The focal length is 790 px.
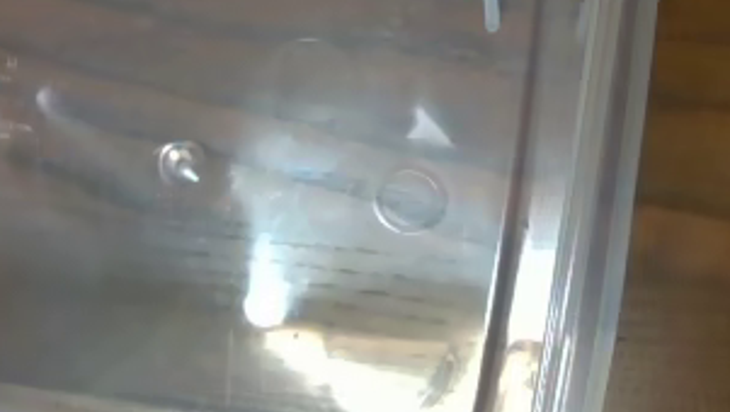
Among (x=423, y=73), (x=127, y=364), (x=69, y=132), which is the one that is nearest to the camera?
(x=423, y=73)

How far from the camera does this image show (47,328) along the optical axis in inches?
9.66

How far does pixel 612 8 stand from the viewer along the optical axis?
180mm

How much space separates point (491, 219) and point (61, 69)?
0.383 feet

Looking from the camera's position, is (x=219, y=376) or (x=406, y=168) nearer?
(x=406, y=168)

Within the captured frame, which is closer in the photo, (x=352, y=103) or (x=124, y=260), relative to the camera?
(x=352, y=103)

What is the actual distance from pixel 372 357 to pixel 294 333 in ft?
0.07

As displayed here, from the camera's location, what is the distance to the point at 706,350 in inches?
7.99

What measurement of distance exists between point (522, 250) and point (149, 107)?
104mm

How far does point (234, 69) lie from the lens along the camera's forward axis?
206 mm

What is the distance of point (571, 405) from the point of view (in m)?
0.22

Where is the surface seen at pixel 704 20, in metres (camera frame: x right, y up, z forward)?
(0.080, 0.044, 0.176)

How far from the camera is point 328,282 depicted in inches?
8.68

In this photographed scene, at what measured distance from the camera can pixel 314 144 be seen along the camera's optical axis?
0.683 ft

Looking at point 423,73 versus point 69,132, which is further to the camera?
point 69,132

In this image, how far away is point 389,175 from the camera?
0.677 feet

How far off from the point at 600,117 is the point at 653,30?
2.5 centimetres

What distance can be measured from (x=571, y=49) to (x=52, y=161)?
0.461 ft

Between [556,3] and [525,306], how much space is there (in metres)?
0.08

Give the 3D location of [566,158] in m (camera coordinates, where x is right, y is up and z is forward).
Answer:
(0.051, 0.012, 0.194)

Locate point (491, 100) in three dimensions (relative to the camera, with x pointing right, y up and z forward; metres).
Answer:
(0.032, 0.026, 0.194)

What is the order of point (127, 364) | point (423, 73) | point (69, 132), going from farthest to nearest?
1. point (127, 364)
2. point (69, 132)
3. point (423, 73)

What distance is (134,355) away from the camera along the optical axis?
0.24 meters
